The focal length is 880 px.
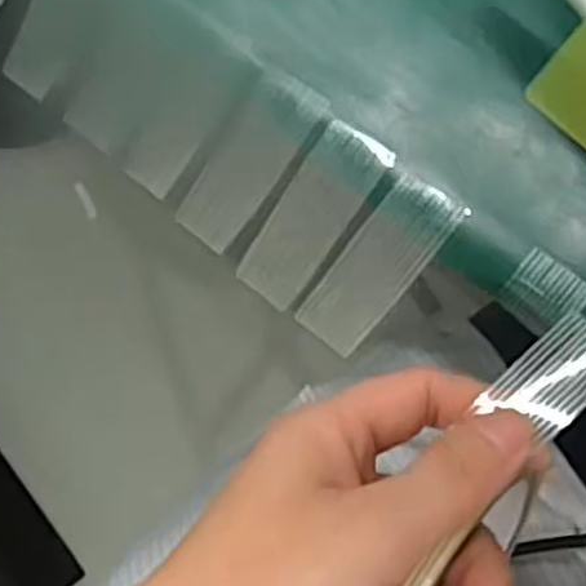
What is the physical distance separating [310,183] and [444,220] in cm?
3.9

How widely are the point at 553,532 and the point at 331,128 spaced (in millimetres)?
213

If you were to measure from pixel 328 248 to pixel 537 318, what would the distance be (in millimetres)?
60

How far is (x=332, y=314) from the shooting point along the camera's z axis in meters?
0.247

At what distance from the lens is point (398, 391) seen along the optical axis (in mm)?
223

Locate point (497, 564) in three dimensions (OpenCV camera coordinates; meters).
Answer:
(0.049, 0.064, 0.207)

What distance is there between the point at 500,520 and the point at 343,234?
0.109 metres

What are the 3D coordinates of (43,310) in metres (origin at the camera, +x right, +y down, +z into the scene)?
(-0.286, 0.019, 1.059)

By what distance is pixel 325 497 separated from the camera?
194 mm

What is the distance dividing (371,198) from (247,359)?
30.17 inches

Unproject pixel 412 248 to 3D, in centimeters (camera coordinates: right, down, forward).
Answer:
(3.3, -1.2, 23.7)

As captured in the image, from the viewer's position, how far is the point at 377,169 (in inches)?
9.32

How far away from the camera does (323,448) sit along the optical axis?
209 mm

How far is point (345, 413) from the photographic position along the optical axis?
217mm

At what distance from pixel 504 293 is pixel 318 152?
0.063 m

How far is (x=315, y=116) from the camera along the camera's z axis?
239 millimetres

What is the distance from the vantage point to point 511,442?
8.30 inches

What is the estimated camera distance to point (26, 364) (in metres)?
1.083
